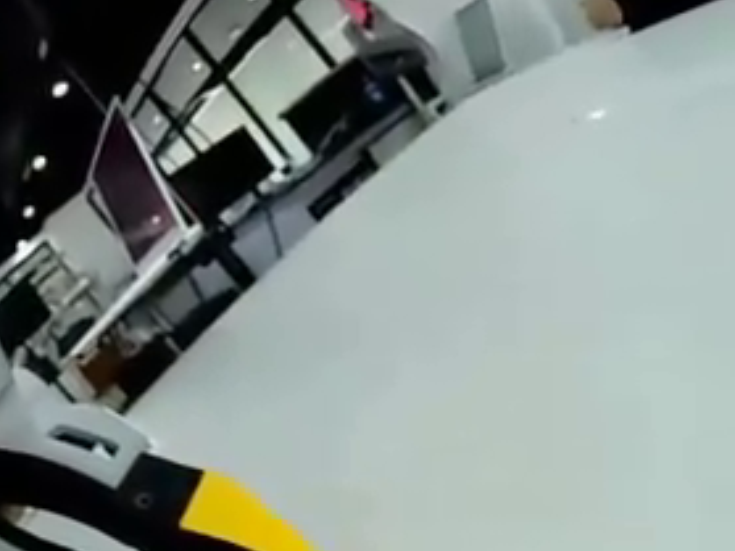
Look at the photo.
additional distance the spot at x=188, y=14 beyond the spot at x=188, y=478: 121.4 inches.
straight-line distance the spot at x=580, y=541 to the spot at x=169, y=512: 4.4 inches.
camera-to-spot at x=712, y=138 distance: 10.9 inches.
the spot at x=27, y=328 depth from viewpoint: 112.3 inches.
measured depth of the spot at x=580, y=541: 4.9 inches.
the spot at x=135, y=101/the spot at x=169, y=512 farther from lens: The spot at x=135, y=101.
